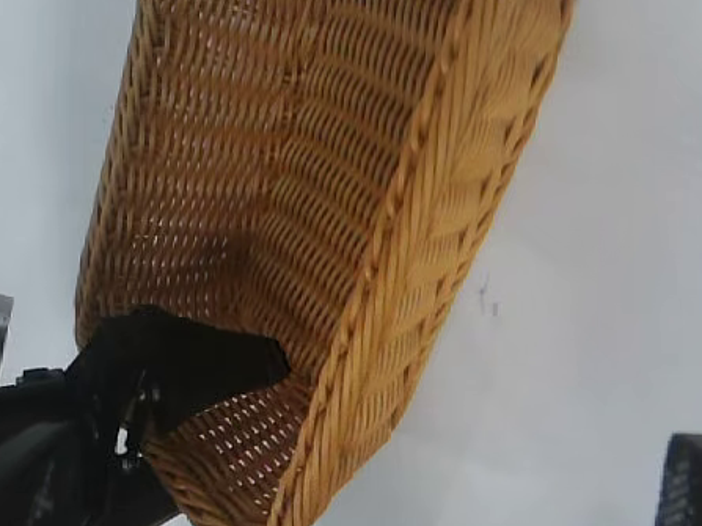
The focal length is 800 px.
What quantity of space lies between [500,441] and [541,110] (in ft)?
0.43

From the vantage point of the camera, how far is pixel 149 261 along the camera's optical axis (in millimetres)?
399

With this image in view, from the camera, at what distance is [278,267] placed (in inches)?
16.01

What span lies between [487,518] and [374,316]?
12.7 centimetres

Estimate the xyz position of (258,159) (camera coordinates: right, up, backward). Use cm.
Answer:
(-4.6, 5.1, -40.3)

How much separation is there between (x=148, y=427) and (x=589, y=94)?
217mm

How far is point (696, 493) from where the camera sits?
10.8 centimetres

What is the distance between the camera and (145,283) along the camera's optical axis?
40.3 cm

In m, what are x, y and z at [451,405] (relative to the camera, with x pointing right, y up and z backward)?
(0.043, -0.061, -0.334)

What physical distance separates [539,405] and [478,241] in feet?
0.22

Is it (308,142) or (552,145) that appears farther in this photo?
(308,142)

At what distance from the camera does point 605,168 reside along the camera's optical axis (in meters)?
0.28

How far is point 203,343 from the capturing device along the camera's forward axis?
13.76 inches

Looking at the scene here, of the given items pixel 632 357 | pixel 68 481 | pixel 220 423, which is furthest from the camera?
pixel 220 423

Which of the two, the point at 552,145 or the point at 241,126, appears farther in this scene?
the point at 241,126

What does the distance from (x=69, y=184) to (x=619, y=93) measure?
1.363 ft

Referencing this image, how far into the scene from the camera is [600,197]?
28.3cm

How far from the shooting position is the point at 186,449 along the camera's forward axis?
35.0cm

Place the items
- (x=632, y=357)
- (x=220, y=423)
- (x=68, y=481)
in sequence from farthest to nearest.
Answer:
(x=220, y=423) > (x=632, y=357) > (x=68, y=481)

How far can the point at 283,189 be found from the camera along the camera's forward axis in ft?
1.32

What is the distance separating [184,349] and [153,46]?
0.437 feet

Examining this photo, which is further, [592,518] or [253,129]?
[253,129]

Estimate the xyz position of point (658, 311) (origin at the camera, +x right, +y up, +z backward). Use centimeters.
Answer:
(10.5, -1.7, -26.9)
